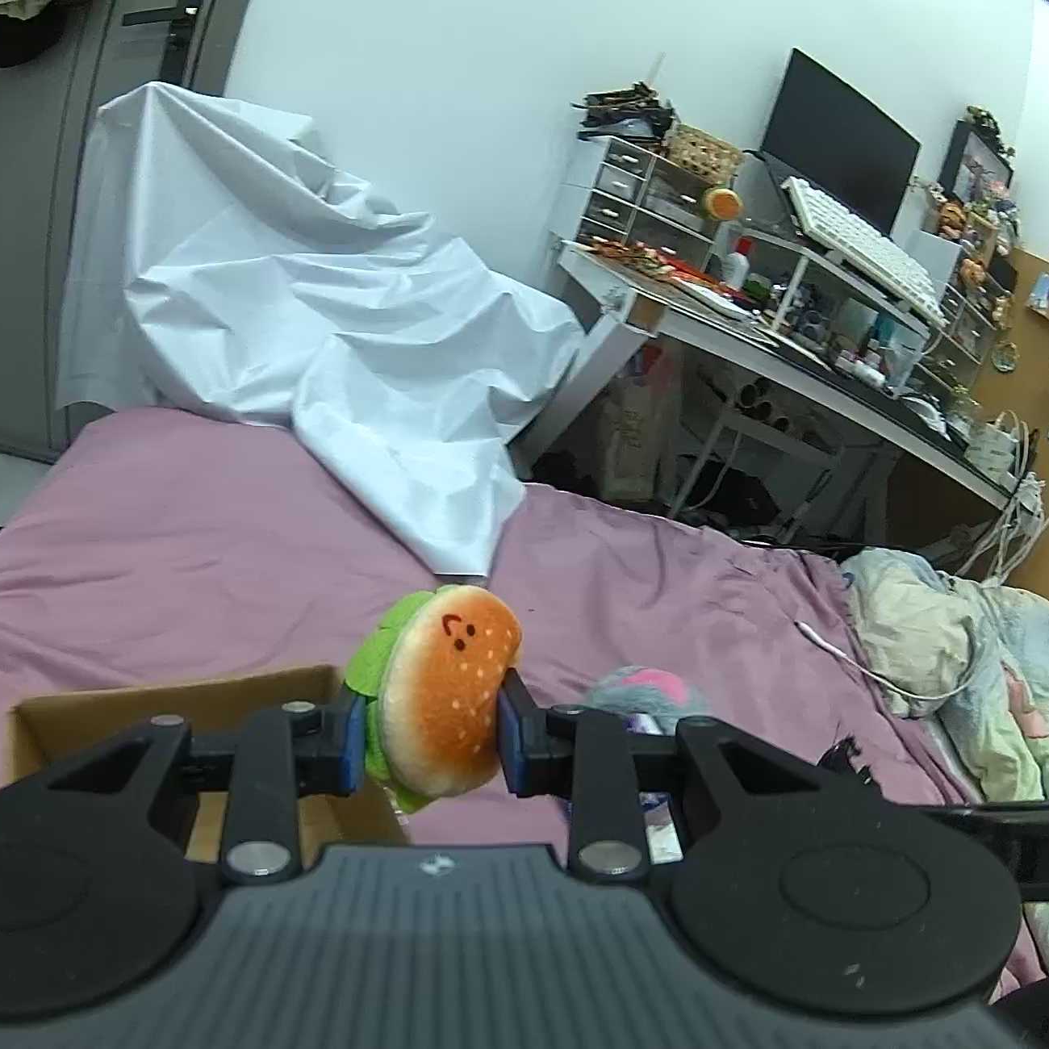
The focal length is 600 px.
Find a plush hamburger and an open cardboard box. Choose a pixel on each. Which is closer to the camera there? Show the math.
Plush hamburger: at (442, 695), depth ≈ 12.6 cm
Open cardboard box: at (63, 719), depth ≈ 21.6 cm
Comparison: 12.6 < 21.6
Answer: plush hamburger
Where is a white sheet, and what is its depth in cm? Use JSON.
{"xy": [321, 323], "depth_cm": 66.6}
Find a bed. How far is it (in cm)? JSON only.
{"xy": [184, 533], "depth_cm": 43.4}
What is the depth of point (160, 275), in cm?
52.1
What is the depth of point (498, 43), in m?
0.705
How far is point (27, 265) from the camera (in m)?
0.902
